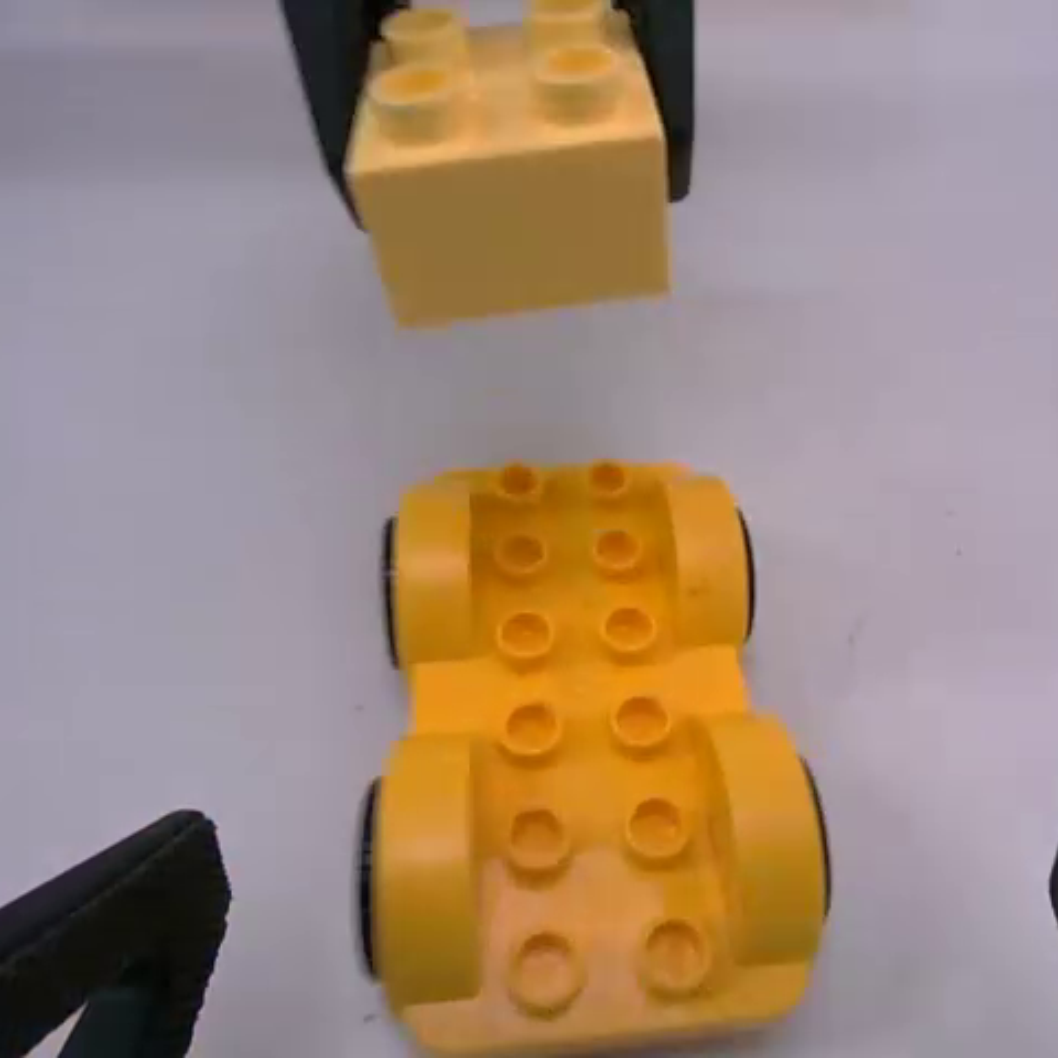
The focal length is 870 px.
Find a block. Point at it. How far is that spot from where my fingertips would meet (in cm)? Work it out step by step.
Where the fingertips would meet: at (637, 856), depth: about 9.5 cm
Block: at (525, 230), depth: about 9.1 cm
Forward = object depth - fingertip depth = 9.1 - 9.5 = -0.4 cm
Right of the fingertips: about -1.2 cm
Down from the fingertips: about -6.7 cm
Total distance = sqrt(forward^2 + right^2 + down^2) = sqrt((-0.4)^2 + (-1.2)^2 + (-6.7)^2) = 6.8 cm
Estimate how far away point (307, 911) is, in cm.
12.9
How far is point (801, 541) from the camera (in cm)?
18.4
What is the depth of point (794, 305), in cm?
24.0
